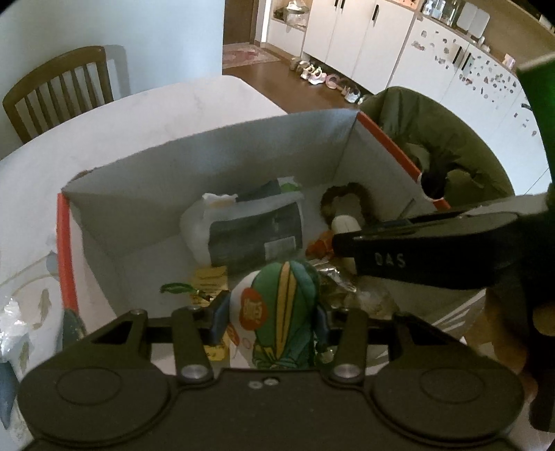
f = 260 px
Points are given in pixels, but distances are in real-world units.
Pixel [145, 211] is how far from pixel [263, 352]? Reply in plain English. Answer: Just about 6.1 inches.
Pixel [415, 53] is how far from pixel [358, 50]? Reply in plain English. Answer: Estimated: 19.8 inches.
Range to pixel [263, 352]? Reply in plain English. Answer: It's 4.8 inches away.
how far between pixel [284, 154] and pixel [457, 98]
Reply in plain English. Answer: About 64.5 inches, straight-line.
From the camera's point of view, which is nearer: pixel [145, 211] or pixel [358, 50]? Reply in plain English. Answer: Pixel [145, 211] sits closer.
How far away does pixel [288, 255] sit from the point where this was shot? Reply in plain English. Answer: It's roughly 9.6 inches from the lens.
Is pixel [415, 53] out past 20 inches from the camera? (yes/no) Answer: yes
